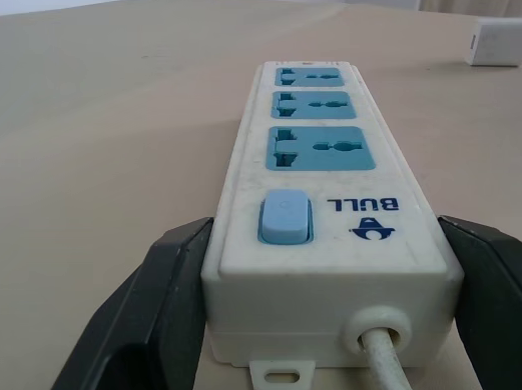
For a two-finger grasp, how wide is the blue switch at pixel (284, 223)?
11 millimeters
Between the power strip at pixel (329, 250) and the white charger at pixel (500, 43), which is nearer the lens?
The power strip
Checking: how far is the blue switch at pixel (284, 223) from my camera right now?
91 millimeters
